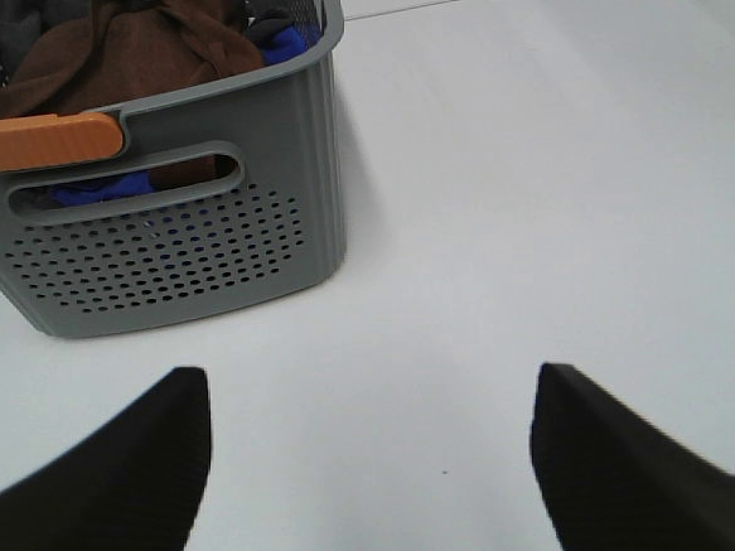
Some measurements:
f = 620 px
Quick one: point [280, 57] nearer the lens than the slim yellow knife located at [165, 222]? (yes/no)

not in the image

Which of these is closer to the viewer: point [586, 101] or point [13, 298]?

point [13, 298]

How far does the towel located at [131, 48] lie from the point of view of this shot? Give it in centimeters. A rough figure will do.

46

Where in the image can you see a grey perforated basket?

[158, 256]

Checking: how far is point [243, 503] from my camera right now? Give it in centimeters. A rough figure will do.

37

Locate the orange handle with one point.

[46, 143]

